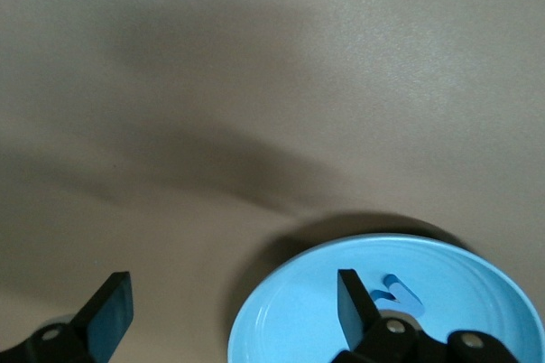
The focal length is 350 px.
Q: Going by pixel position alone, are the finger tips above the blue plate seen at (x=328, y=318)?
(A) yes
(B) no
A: A
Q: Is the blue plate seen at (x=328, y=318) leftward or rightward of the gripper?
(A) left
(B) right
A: B
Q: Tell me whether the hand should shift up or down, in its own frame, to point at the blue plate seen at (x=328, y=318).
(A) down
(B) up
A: A
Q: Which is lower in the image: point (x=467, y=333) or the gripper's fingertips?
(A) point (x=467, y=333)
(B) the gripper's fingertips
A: A
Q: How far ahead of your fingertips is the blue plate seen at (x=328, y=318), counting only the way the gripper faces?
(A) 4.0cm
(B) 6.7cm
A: B
